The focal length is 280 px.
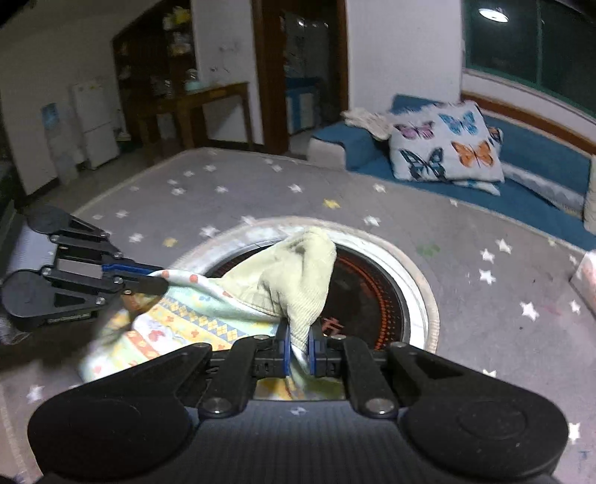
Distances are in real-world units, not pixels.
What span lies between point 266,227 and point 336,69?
3.893 meters

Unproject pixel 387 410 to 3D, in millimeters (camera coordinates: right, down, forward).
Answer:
(20, 34, 53)

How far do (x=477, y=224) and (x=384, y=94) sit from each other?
5.378 feet

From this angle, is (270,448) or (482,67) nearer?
(270,448)

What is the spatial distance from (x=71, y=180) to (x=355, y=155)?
429.7 cm

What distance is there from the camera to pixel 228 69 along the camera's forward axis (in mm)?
2091

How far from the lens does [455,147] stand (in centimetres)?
112.6

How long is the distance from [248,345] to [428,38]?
6.398 feet

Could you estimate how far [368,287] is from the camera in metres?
0.290

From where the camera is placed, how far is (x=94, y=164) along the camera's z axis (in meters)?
3.178

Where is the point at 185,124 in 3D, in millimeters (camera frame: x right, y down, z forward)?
(-842, -1007, 1787)

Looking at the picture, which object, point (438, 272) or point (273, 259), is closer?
point (273, 259)

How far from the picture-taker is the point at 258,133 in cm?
238.4

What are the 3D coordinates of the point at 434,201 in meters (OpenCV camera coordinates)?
(0.229, -0.094, 0.419)

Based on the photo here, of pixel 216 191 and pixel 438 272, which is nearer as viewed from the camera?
pixel 438 272

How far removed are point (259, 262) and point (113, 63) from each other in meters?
4.999

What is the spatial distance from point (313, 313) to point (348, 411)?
7.7cm

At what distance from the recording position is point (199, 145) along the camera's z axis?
2.684 m

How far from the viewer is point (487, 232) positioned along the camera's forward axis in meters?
0.349

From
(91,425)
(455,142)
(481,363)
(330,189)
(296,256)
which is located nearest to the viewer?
(91,425)

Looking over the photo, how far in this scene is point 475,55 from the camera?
1.435 metres

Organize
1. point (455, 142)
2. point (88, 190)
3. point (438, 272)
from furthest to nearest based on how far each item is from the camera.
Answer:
point (88, 190) → point (455, 142) → point (438, 272)

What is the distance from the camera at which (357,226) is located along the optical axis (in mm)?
370
